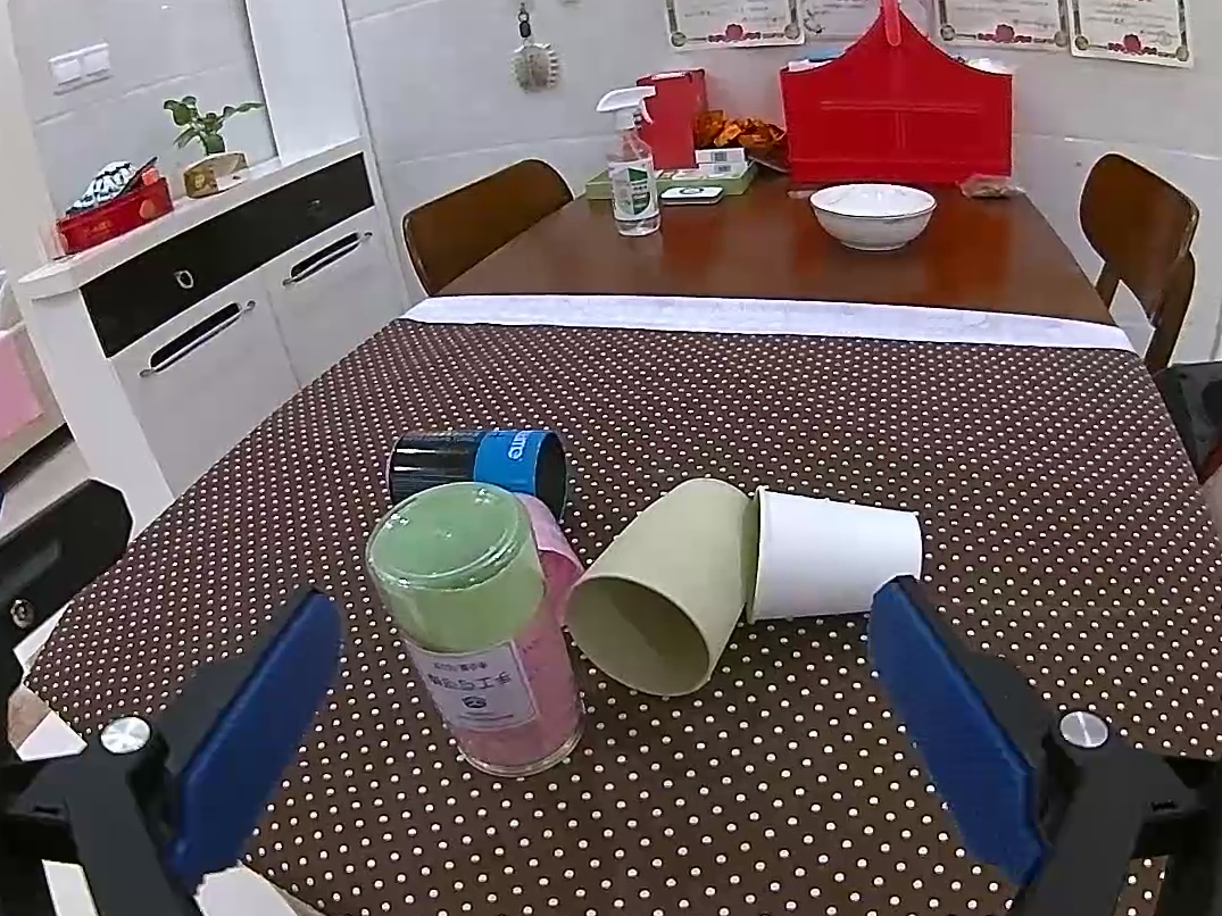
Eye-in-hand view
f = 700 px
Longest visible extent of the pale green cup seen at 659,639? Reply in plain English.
11.9 cm end to end.
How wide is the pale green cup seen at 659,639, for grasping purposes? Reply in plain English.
7.2 cm
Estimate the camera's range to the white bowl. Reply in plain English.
The depth is 79.4 cm.
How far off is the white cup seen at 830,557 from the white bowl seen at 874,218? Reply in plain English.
Estimated: 59.1 cm.
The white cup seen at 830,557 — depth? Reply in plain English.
Its depth is about 33.1 cm.
